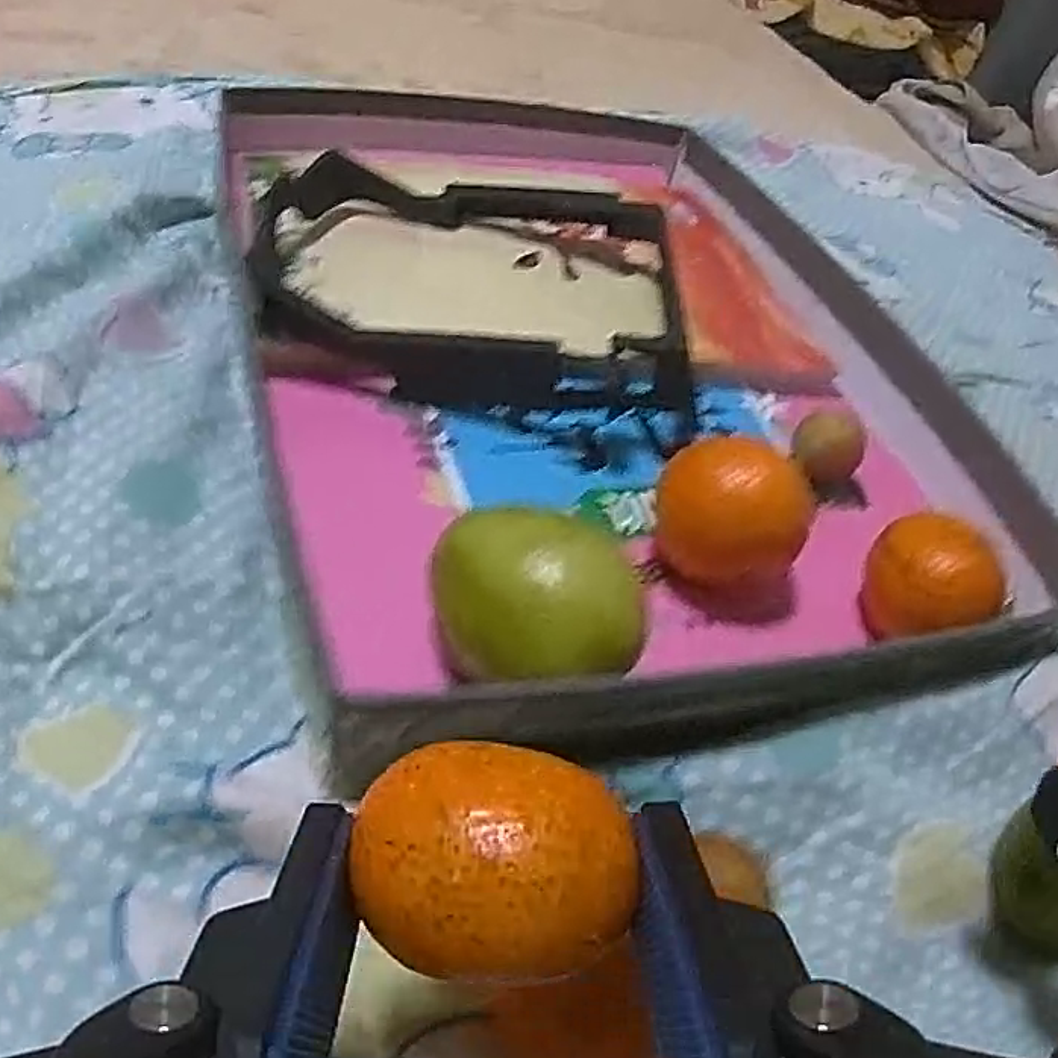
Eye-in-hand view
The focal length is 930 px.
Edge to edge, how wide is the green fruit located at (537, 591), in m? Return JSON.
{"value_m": 0.042}
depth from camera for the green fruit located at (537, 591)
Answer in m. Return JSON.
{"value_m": 0.179}
